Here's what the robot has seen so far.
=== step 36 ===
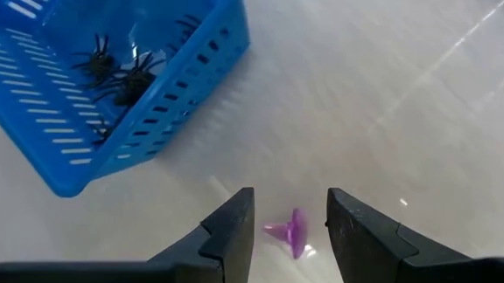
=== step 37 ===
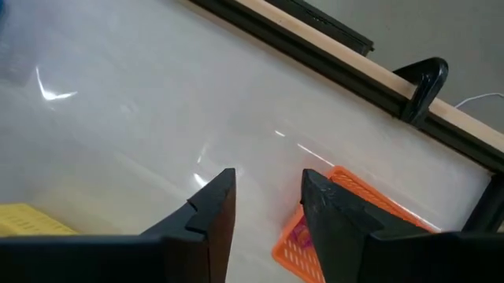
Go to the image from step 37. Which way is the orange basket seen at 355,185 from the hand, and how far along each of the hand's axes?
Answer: right by 3.8 inches, then down by 3.1 inches, then forward by 5.3 inches
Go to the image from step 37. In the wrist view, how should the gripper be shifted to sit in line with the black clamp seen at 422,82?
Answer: right by 6.9 inches, then up by 0.7 inches
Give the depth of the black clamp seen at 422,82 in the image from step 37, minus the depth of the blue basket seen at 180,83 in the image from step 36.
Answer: 6.3 inches
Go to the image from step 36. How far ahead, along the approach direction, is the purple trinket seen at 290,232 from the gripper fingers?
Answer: 1.2 inches
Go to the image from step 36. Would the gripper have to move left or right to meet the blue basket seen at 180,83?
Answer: left
